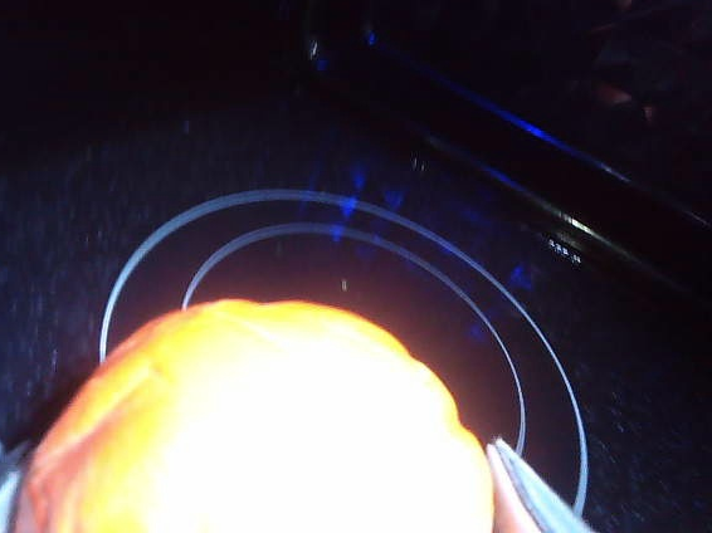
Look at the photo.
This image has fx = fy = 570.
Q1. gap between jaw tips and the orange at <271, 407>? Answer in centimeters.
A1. 2.4

